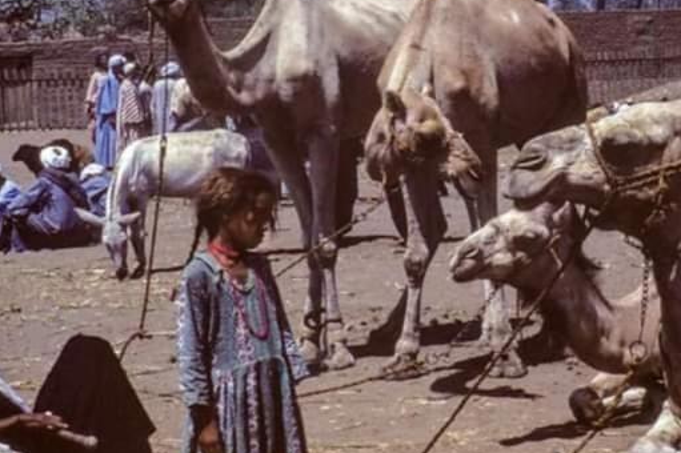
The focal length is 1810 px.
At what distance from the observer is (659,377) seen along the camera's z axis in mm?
8724

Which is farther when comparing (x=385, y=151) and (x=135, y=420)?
(x=385, y=151)

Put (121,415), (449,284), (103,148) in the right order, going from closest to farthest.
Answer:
(121,415)
(449,284)
(103,148)

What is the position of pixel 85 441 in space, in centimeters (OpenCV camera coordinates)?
(-116, 98, 827)

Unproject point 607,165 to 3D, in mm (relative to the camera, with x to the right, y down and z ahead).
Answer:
(846, -193, 5753)

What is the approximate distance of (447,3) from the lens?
1129 centimetres

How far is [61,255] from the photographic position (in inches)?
724

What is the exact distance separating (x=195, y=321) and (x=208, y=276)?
0.55 feet

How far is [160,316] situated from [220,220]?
810 centimetres

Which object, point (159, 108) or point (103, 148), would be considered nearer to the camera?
point (159, 108)

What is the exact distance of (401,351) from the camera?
11086mm

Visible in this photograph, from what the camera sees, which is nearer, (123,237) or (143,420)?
(143,420)

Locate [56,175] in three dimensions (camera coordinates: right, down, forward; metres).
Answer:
(-2.98, -0.54, 19.05)

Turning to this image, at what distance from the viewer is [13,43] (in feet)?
142

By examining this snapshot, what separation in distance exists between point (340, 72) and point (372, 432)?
3296 mm

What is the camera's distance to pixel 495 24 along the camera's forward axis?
11344mm

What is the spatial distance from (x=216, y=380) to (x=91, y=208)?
13.6 metres

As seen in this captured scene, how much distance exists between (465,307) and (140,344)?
2.51m

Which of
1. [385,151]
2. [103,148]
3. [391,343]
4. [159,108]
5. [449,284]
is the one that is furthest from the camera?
[103,148]

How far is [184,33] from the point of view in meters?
11.5

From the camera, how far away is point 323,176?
38.8 feet

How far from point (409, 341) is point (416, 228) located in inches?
27.3

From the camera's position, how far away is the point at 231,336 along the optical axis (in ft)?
20.5
